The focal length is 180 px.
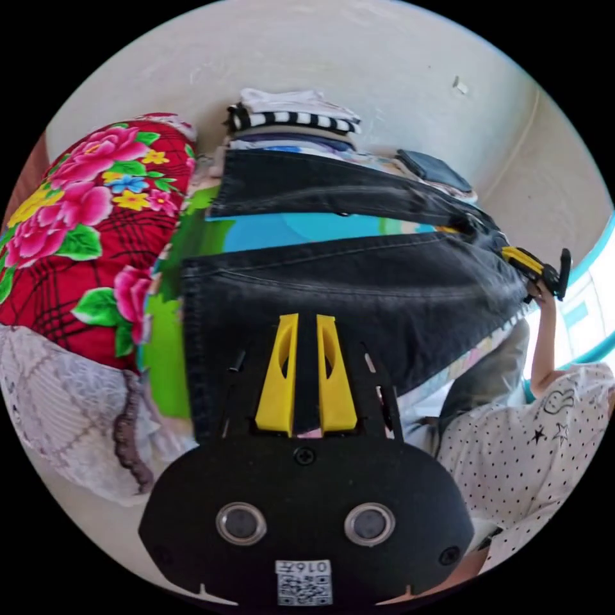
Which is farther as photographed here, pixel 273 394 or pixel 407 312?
pixel 407 312

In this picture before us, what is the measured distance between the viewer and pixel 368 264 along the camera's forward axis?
0.35 m

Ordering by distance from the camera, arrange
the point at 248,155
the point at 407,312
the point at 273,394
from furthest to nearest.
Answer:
the point at 248,155, the point at 407,312, the point at 273,394

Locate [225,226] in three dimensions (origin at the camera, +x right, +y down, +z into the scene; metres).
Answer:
(-0.195, -0.197, 0.358)

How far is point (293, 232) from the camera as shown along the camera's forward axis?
37.6cm

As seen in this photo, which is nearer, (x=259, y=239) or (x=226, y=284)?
(x=226, y=284)

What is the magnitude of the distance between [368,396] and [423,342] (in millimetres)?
292

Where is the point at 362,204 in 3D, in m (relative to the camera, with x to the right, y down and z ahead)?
(0.156, -0.323, 0.472)

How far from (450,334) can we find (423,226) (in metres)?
0.37

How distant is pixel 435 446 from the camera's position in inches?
14.16

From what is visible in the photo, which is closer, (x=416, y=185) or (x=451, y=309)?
(x=451, y=309)

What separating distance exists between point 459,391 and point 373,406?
0.82m

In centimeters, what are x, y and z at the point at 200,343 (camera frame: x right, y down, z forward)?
(-16.0, 4.4, 23.0)

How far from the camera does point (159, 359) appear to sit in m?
0.22

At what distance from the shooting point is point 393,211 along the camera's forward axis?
0.48 metres

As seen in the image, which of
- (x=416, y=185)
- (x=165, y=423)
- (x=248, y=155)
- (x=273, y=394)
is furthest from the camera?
(x=416, y=185)

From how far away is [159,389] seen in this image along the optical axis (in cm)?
20.1

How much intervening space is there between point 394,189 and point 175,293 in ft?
2.61

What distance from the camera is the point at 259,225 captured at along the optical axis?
1.224 feet

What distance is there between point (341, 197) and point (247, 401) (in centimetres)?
56.7

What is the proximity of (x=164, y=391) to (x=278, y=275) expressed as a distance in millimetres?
265

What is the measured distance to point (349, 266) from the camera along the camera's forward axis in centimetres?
34.3

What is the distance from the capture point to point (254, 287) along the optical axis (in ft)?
0.93
